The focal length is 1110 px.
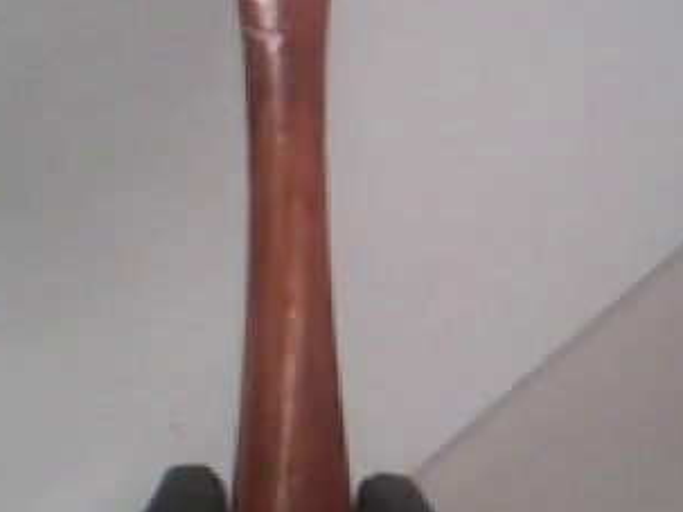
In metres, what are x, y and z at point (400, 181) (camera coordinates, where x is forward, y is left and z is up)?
(0.419, -0.022, 0.028)

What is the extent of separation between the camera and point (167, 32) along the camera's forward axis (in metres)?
0.322

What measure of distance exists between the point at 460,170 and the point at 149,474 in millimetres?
168

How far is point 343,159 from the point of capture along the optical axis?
394 mm

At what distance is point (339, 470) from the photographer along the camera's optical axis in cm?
10.6

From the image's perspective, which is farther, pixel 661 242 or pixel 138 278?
pixel 661 242

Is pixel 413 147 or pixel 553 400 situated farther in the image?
pixel 553 400

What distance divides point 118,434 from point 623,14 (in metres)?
0.269

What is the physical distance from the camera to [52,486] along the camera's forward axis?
1.192 ft

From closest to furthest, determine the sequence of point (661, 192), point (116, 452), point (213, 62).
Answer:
1. point (213, 62)
2. point (116, 452)
3. point (661, 192)

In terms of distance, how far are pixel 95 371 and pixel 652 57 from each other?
0.942 ft

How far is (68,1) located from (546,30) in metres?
0.211

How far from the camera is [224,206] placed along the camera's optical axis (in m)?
0.365

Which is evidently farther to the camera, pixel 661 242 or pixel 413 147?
pixel 661 242

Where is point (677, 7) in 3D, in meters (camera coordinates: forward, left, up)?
(0.498, -0.145, 0.107)

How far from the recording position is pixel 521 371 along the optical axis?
53.3cm

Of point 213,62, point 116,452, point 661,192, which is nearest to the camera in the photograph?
point 213,62

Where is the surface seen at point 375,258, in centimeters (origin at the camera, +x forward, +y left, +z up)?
(42.8, -1.3, -0.1)

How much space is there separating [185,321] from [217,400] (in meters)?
0.040

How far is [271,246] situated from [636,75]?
0.418 meters

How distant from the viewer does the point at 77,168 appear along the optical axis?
1.048ft

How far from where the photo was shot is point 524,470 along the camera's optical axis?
57.7 cm

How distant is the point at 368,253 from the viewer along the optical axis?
42.4 cm
